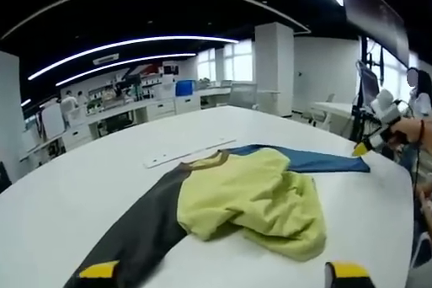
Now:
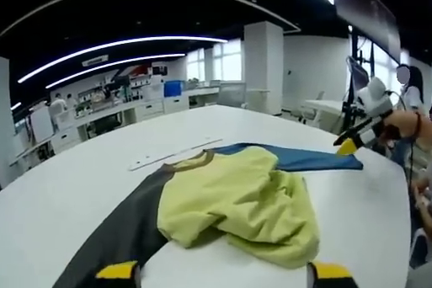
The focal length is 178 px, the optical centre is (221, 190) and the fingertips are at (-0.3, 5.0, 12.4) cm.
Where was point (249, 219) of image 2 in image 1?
[264, 214]
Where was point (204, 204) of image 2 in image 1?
[220, 201]
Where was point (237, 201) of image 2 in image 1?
[253, 198]
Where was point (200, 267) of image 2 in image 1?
[216, 259]
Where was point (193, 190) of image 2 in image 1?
[210, 188]
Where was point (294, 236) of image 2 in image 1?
[304, 231]
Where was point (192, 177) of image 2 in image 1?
[208, 176]
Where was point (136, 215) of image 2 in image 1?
[156, 210]
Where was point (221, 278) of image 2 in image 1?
[237, 268]
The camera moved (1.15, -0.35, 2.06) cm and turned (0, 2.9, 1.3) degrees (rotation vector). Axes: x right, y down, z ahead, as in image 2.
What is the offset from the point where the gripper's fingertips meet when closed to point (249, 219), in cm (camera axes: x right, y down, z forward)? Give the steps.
Same point in image 1: (264, 214)
Lens distortion: small
Without the rotation = (264, 214) rotated by (0, -2.9, -1.3) degrees = (255, 213)
Disparity in x = 255 - 249 = 6 px, too small to triangulate
Estimated depth: about 20.7 cm
Right of the camera = (x - centre x) * depth / focal length = (249 - 221) * 20.7 / 178 = 3.3 cm
Down from the camera = (y - centre y) * depth / focal length = (219 - 190) * 20.7 / 178 = 3.4 cm
Offset = (right, down, depth) - fingertips = (3.3, 3.4, 20.7) - (-0.3, 5.0, 12.4) = (3.6, -1.6, 8.3) cm
Between the fingers? no
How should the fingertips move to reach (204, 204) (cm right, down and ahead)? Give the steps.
Same point in image 1: (220, 201)
Lens distortion: small
Without the rotation = (220, 201) rotated by (0, -2.9, -1.3) degrees = (211, 201)
Disparity in x = 211 - 204 = 7 px, too small to triangulate
Estimated depth: about 26.2 cm
Right of the camera = (x - centre x) * depth / focal length = (204 - 221) * 26.2 / 178 = -2.5 cm
Down from the camera = (y - centre y) * depth / focal length = (204 - 190) * 26.2 / 178 = 2.1 cm
Offset = (right, down, depth) - fingertips = (-2.5, 2.1, 26.2) - (-0.3, 5.0, 12.4) = (-2.2, -2.9, 13.8) cm
Between the fingers? no
